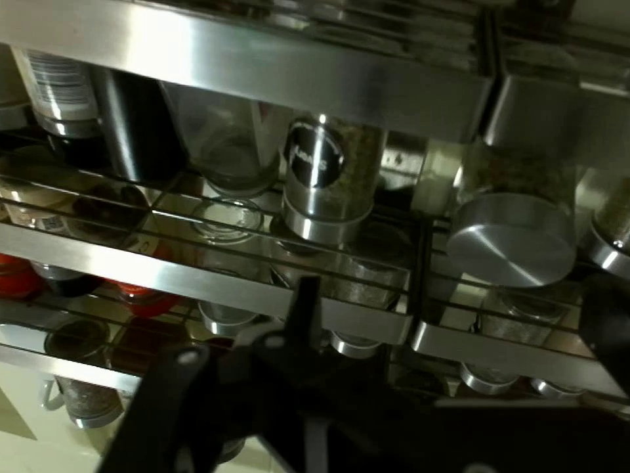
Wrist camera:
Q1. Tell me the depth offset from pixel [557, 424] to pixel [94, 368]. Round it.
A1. Depth difference is 10 inches.

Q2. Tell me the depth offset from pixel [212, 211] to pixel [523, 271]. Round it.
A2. Depth difference is -5 inches.

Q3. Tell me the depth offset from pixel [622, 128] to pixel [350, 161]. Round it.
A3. Depth difference is 2 inches.

